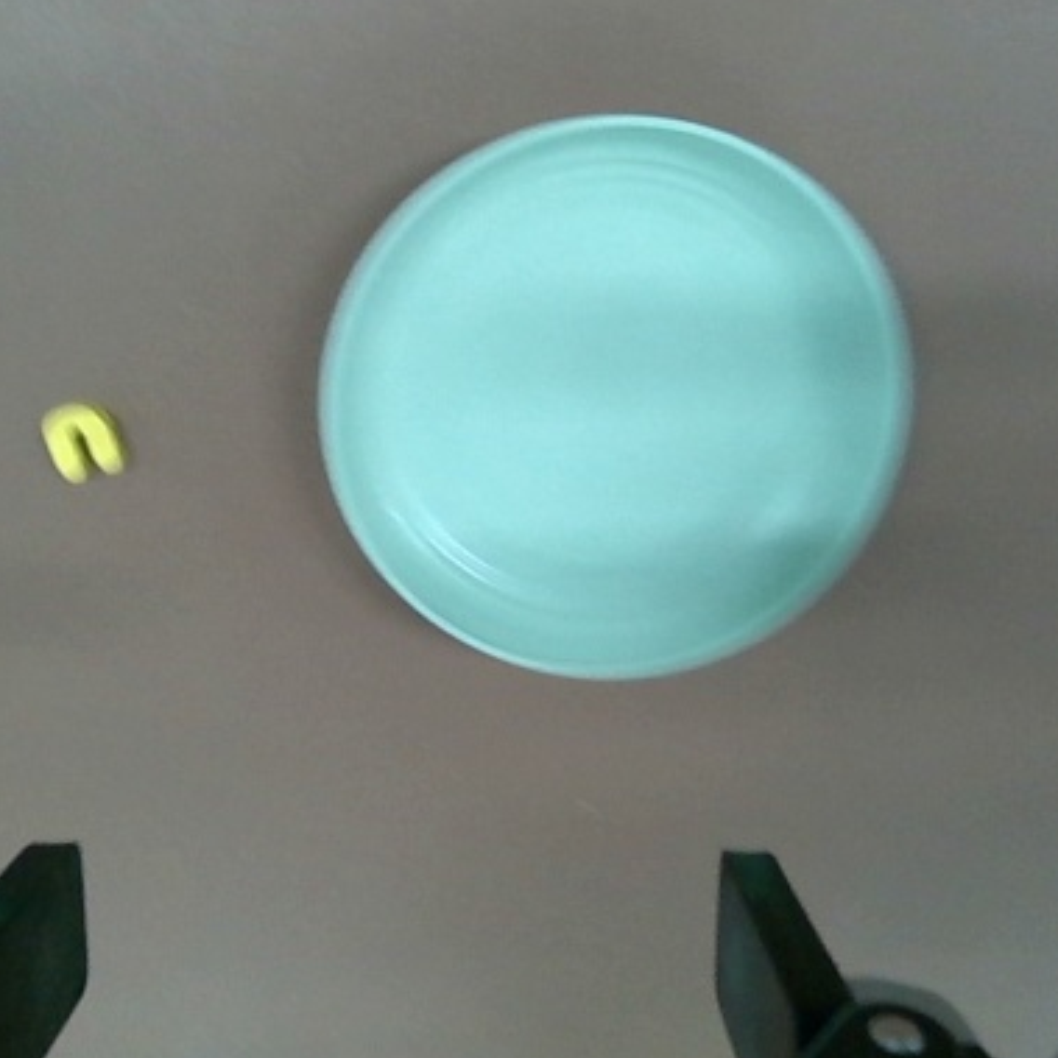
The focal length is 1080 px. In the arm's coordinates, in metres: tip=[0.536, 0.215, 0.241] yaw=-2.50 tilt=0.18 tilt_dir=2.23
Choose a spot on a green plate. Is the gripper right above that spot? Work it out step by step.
Green plate: at (615, 372)
Spot straight below the gripper: (441, 451)
Gap right in the picture ~ 0.063 m
Gap up in the picture ~ 0.028 m
Picture right, in the arm's axes = (cos(yaw), sin(yaw)) = (cos(-2.50), sin(-2.50)) = (-0.801, -0.598)
Picture up, in the arm's axes = (-sin(yaw), cos(yaw)) = (0.598, -0.801)
Move = gap right * picture right + gap up * picture up = 0.063 * (-0.801, -0.598) + 0.028 * (0.598, -0.801) = (-0.034, -0.060) m
Target = tip + move = (0.536, 0.215) + (-0.034, -0.060) = (0.502, 0.155) m
Distance to move = sqrt((-0.034)**2 + (-0.060)**2) = 0.069 m
Lined up (within 0.02 m)? 0.069 >= 0.02, so no
